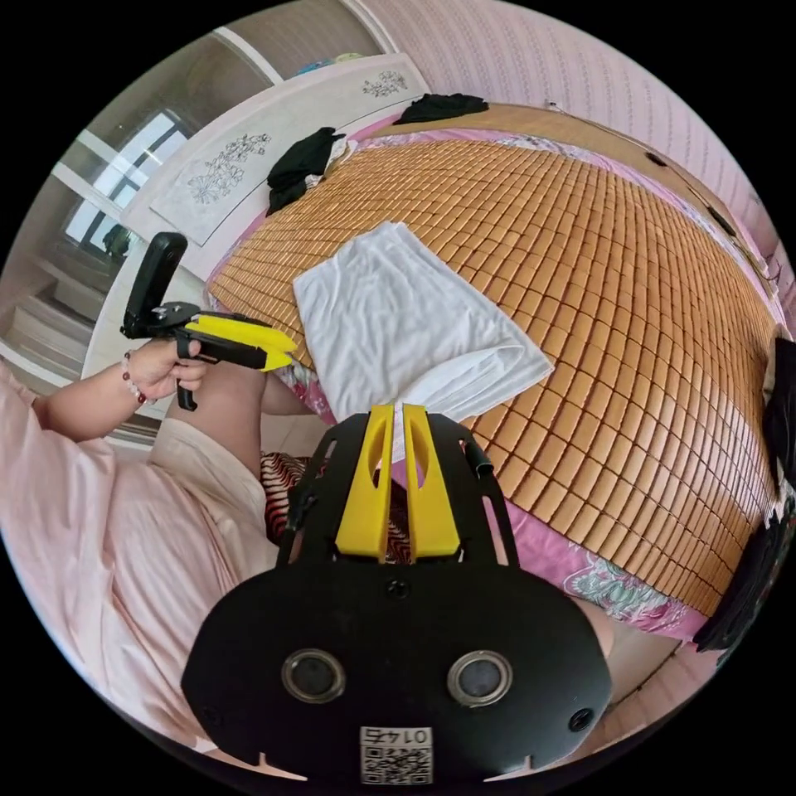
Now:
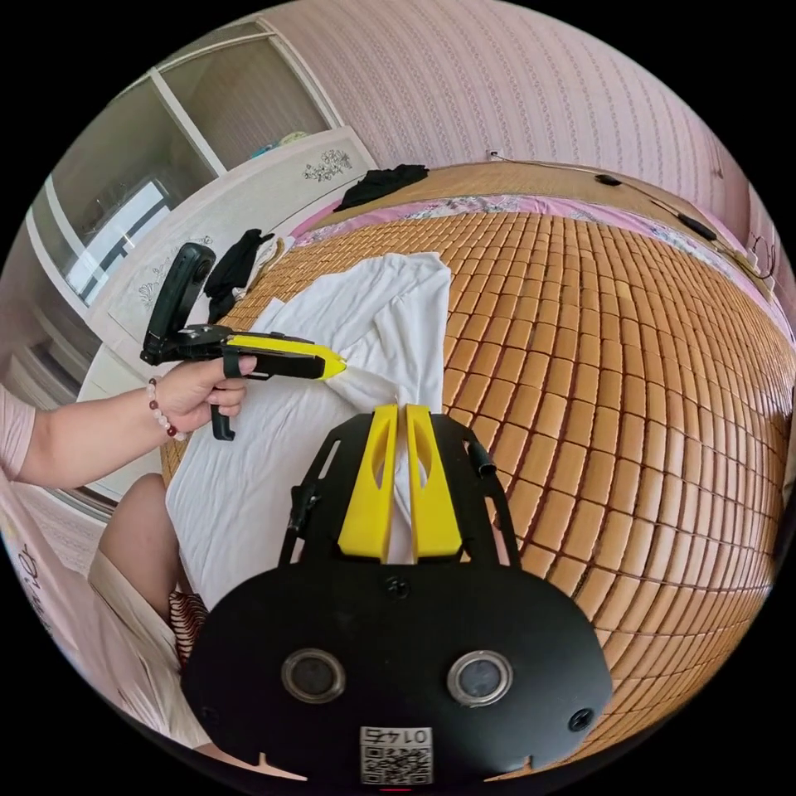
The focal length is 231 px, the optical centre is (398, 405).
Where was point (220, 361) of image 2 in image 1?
moved
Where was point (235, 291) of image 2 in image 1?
[309, 178]
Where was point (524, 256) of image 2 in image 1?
[602, 195]
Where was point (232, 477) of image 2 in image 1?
[404, 285]
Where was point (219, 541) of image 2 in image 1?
[394, 335]
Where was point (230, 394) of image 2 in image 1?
moved
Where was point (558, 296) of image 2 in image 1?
[624, 223]
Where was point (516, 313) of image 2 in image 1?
[603, 223]
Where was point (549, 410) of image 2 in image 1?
[628, 269]
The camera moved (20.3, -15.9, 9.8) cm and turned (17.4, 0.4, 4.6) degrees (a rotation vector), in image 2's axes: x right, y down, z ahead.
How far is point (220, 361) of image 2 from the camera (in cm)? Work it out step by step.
Match in image 1: it moved, so can't triangulate
Depth ≈ 16.5 cm
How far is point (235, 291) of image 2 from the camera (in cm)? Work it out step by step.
Match in image 1: (309, 178)
Lens distortion: too large to triangulate
Depth ≈ 62.7 cm
